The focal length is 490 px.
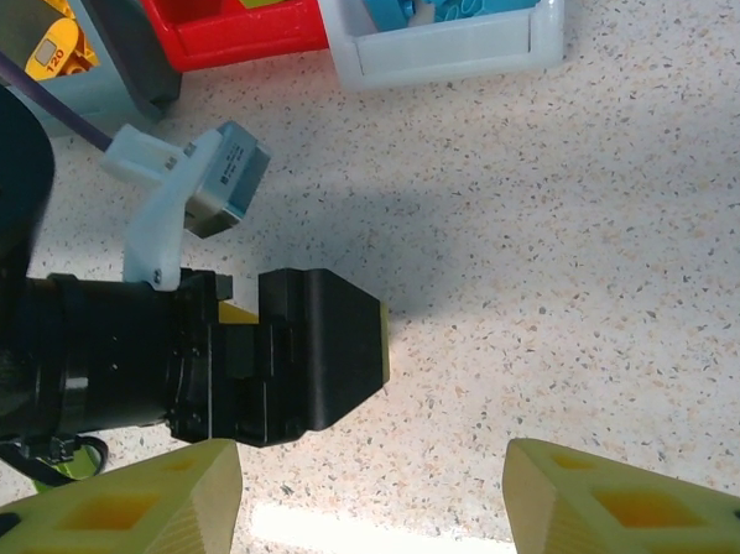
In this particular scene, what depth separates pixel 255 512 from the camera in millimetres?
288

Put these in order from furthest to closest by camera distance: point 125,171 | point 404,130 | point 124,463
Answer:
point 124,463, point 404,130, point 125,171

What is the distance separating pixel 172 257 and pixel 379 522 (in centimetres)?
18.0

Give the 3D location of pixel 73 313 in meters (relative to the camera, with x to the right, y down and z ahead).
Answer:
(-0.096, 0.012, 0.154)

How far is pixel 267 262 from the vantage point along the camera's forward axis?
314 millimetres

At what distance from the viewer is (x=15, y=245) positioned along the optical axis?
0.305 feet

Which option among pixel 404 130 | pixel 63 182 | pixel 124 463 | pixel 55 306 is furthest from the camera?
pixel 63 182

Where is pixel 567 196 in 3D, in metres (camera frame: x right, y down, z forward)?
(0.104, -0.043, 0.257)

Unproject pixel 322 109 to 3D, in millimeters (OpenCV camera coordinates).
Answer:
(-31, -110, 320)

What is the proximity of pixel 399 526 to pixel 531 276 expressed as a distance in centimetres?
15.1

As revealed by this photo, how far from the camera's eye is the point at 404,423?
10.49 inches

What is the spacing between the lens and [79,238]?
0.38 m

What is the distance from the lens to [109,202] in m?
0.37

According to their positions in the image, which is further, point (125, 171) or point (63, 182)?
point (63, 182)

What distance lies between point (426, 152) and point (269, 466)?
8.30 inches

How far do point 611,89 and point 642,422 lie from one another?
17.2 cm

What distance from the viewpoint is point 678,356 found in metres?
0.23

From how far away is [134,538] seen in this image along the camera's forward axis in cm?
5.7

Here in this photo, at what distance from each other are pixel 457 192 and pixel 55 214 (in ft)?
1.08

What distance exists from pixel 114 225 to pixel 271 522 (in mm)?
245

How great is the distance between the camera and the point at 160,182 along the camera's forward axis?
20.8 cm

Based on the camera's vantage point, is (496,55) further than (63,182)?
No

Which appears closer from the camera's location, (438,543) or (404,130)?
(438,543)
